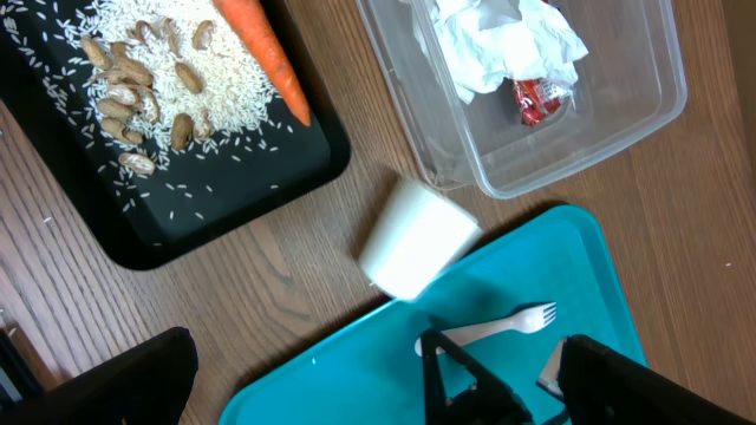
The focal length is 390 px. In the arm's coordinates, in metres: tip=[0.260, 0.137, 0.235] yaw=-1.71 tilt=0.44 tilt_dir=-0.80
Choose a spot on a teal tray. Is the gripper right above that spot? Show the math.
Teal tray: at (350, 383)
Going straight down, the gripper lands at: (298, 222)
Error right in the picture ≈ 0.045 m
Error up in the picture ≈ -0.153 m
Picture right, in the arm's axes = (cos(yaw), sin(yaw)) = (cos(-1.71), sin(-1.71)) = (-0.139, -0.990)
Picture up, in the arm's axes = (-sin(yaw), cos(yaw)) = (0.990, -0.139)
Move = error right × picture right + error up × picture up = 0.045 × (-0.139, -0.990) + (-0.153) × (0.990, -0.139) = (-0.158, -0.023) m
New position = tip + move = (0.260, 0.137) + (-0.158, -0.023) = (0.102, 0.114) m
Distance to move = √((-0.158)² + (-0.023)²) = 0.160 m
Lined up (within 0.02 m)? 0.160 ≥ 0.02, so no
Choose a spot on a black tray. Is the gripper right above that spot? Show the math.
Black tray: at (258, 183)
Going straight down, the gripper lands at: (298, 222)
Error right in the picture ≈ -0.033 m
Error up in the picture ≈ 0.034 m
Picture right, in the arm's axes = (cos(yaw), sin(yaw)) = (cos(-1.71), sin(-1.71)) = (-0.139, -0.990)
Picture up, in the arm's axes = (-sin(yaw), cos(yaw)) = (0.990, -0.139)
Move = error right × picture right + error up × picture up = -0.033 × (-0.139, -0.990) + 0.034 × (0.990, -0.139) = (0.038, 0.028) m
New position = tip + move = (0.260, 0.137) + (0.038, 0.028) = (0.298, 0.165) m
Distance to move = √(0.038² + 0.028²) = 0.047 m
Lined up (within 0.02 m)? 0.047 ≥ 0.02, so no
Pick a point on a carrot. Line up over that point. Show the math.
Carrot: at (251, 33)
Going straight down, the gripper lands at: (298, 222)
Error right in the picture ≈ -0.034 m
Error up in the picture ≈ 0.143 m
Picture right, in the arm's axes = (cos(yaw), sin(yaw)) = (cos(-1.71), sin(-1.71)) = (-0.139, -0.990)
Picture up, in the arm's axes = (-sin(yaw), cos(yaw)) = (0.990, -0.139)
Move = error right × picture right + error up × picture up = -0.034 × (-0.139, -0.990) + 0.143 × (0.990, -0.139) = (0.146, 0.014) m
New position = tip + move = (0.260, 0.137) + (0.146, 0.014) = (0.406, 0.151) m
Distance to move = √(0.146² + 0.014²) = 0.147 m
Lined up before moving (within 0.02 m)? 0.147 ≥ 0.02, so no
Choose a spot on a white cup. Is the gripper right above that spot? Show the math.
White cup: at (427, 231)
Going straight down, the gripper lands at: (298, 222)
Error right in the picture ≈ 0.096 m
Error up in the picture ≈ -0.004 m
Picture right, in the arm's axes = (cos(yaw), sin(yaw)) = (cos(-1.71), sin(-1.71)) = (-0.139, -0.990)
Picture up, in the arm's axes = (-sin(yaw), cos(yaw)) = (0.990, -0.139)
Move = error right × picture right + error up × picture up = 0.096 × (-0.139, -0.990) + (-0.004) × (0.990, -0.139) = (-0.017, -0.094) m
New position = tip + move = (0.260, 0.137) + (-0.017, -0.094) = (0.243, 0.043) m
Distance to move = √((-0.017)² + (-0.094)²) = 0.096 m
Lined up (within 0.02 m)? 0.096 ≥ 0.02, so no
